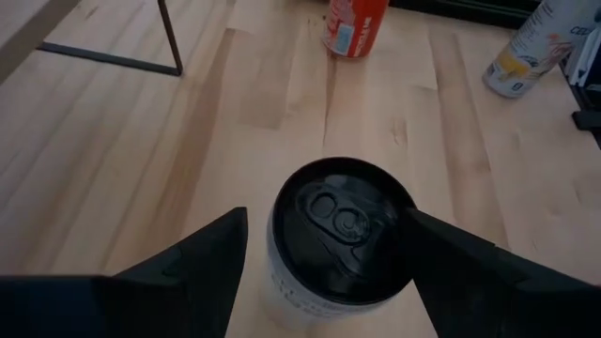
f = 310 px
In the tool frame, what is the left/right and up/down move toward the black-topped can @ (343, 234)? 4 millimeters right and 2 millimeters down
